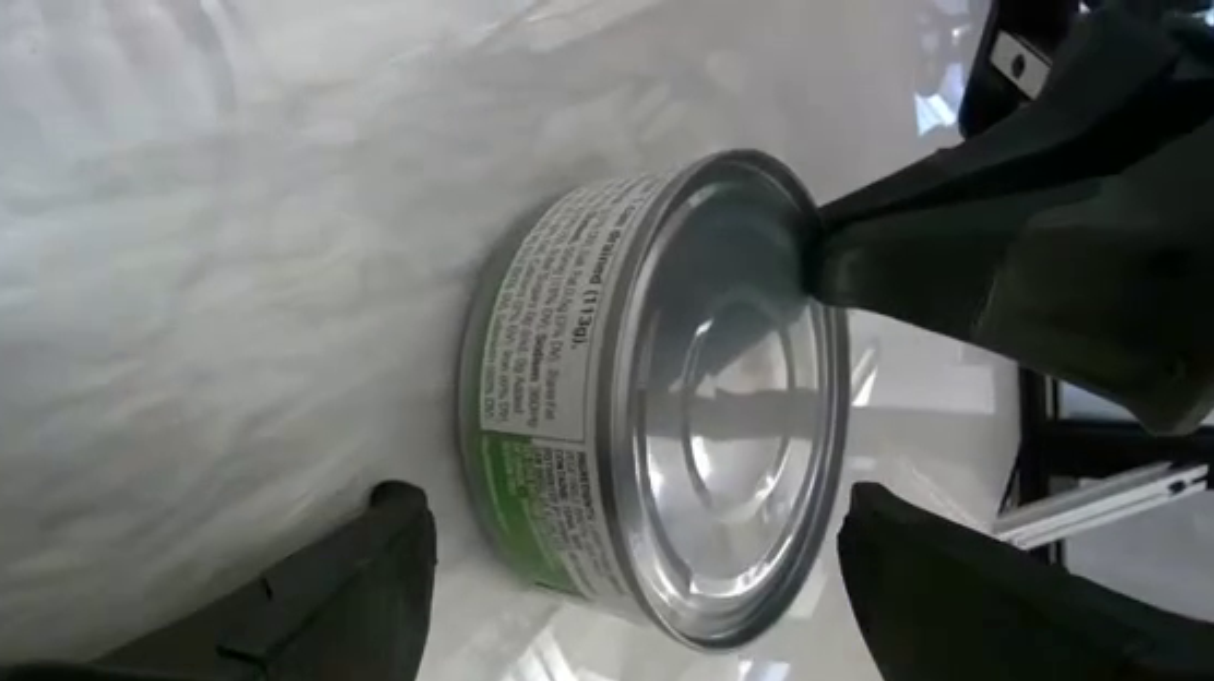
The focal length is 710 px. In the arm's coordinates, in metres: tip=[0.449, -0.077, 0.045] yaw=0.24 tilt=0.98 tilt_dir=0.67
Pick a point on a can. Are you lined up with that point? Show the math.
Can: pixel (660, 426)
Going straight down, the gripper lands at: (634, 524)
Offset right in the picture ~ -0.002 m
Offset up in the picture ~ 0.015 m
Picture right, in the arm's axes = (cos(yaw), sin(yaw)) = (cos(0.24), sin(0.24)) = (0.971, 0.238)
Picture up, in the arm's axes = (-sin(yaw), cos(yaw)) = (-0.238, 0.971)
Move = offset right * picture right + offset up * picture up = -0.002 * (0.971, 0.238) + 0.015 * (-0.238, 0.971) = (-0.006, 0.014) m
Goal = tip + move = (0.449, -0.077) + (-0.006, 0.014) = (0.443, -0.063) m
Length of the move = sqrt((-0.006)**2 + 0.014**2) = 0.015 m
Lined up (within 0.02 m)? 0.015 < 0.02, so yes
